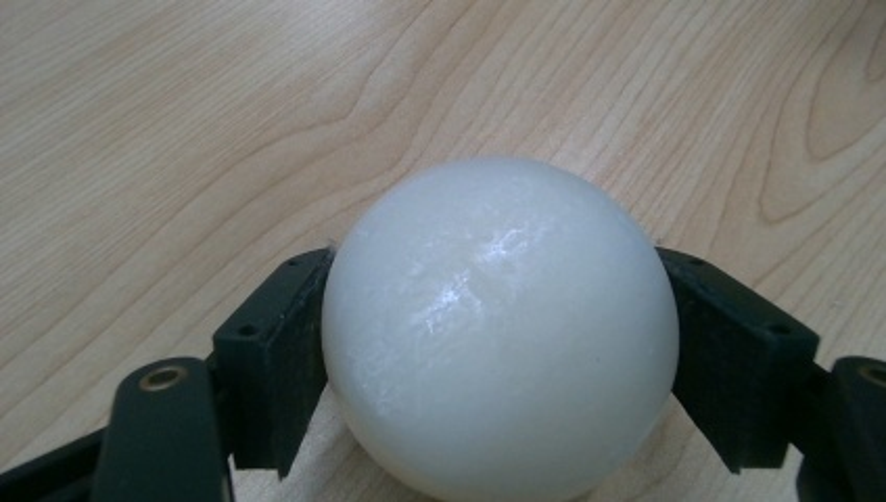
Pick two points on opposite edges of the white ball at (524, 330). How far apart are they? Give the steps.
True span ≈ 6.0 cm
Opposite edges: (324, 330), (678, 330)
Span in pixels = 678 - 324 = 354 px
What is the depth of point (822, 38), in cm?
15.0
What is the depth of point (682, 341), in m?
0.084
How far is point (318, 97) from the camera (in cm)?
14.7
